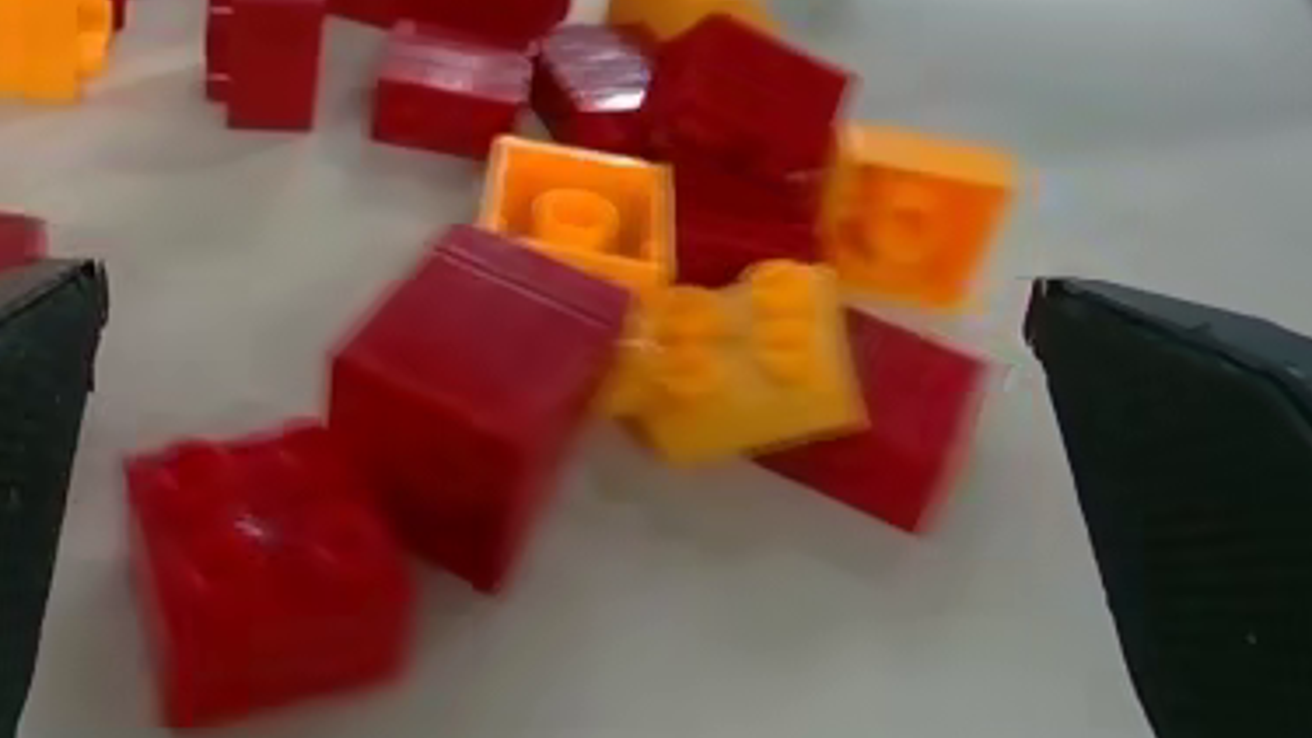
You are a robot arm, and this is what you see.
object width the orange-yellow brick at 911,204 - 3 centimeters
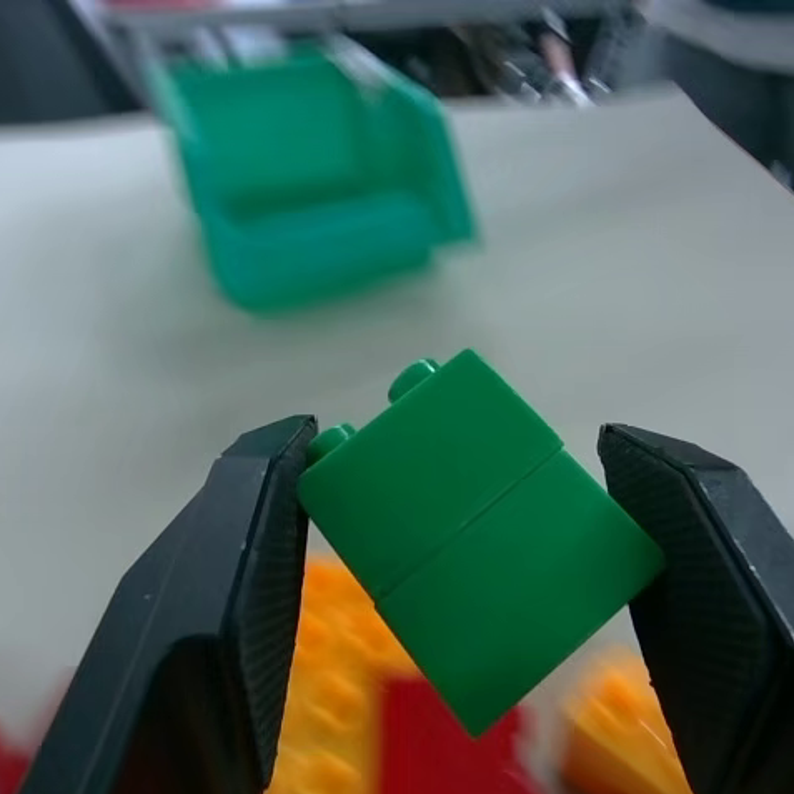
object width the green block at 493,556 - 4 centimeters
